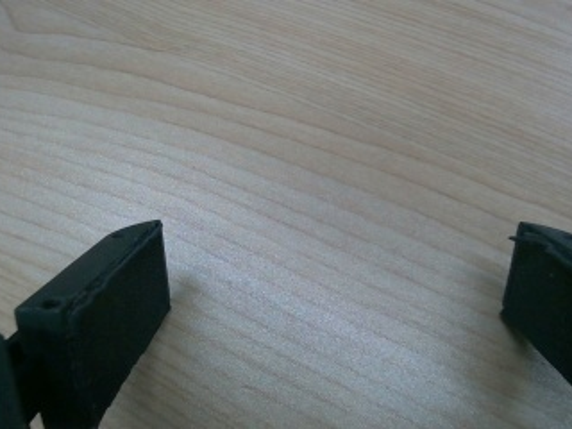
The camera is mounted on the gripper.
**As seen in the photo, which lies farther from the camera: the point at (297, 358) or the point at (383, 136)? Answer in a sentence.**
Between the point at (383, 136) and the point at (297, 358), the one that lies farther from the camera is the point at (383, 136).

**Need the camera-distance difference: the point at (254, 131) minus the point at (126, 245). Use cm. Roughly is fine. Answer in a sentence.**
The range offset of the point at (254, 131) beyond the point at (126, 245) is 6cm.

**Check whether the distance from the camera to the point at (408, 224) exceeds 20cm. Answer yes or no.**
no

**From this vantage point, how far off is the point at (517, 272), in cm? Roughly is fine. Answer in a sentence.**
The photo places the point at (517, 272) at a depth of 8cm.

**For this image, determine the depth of the point at (152, 353). Use cm. Roughly is fine. Answer in a sentence.**
From the lens, the point at (152, 353) is about 10cm away.

